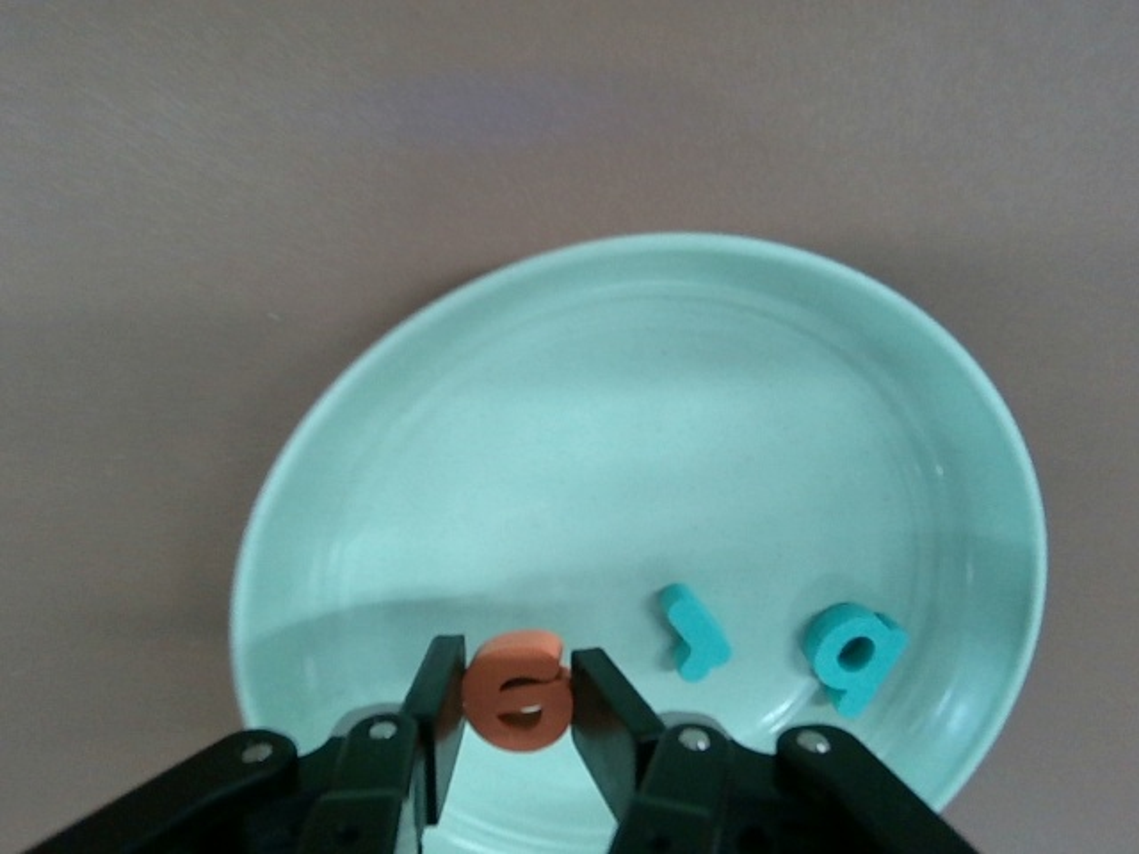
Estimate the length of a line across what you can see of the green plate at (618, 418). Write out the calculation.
Actual span ≈ 18.6 cm
Edges: (272, 469), (1043, 541)
Span in the image = √((1043 - 272)² + (541 - 469)²) = 774 px
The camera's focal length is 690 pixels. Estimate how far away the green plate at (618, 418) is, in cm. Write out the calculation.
Depth = focal length · actual span / span in the image = 690 · 18.6 / 774 = 16.6 cm
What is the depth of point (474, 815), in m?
0.199
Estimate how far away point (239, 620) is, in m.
0.163
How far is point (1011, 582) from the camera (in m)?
0.175
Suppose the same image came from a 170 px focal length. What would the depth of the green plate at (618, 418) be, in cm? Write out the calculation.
Depth = focal length · actual span / span in the image = 170 · 18.6 / 774 = 4.1 cm
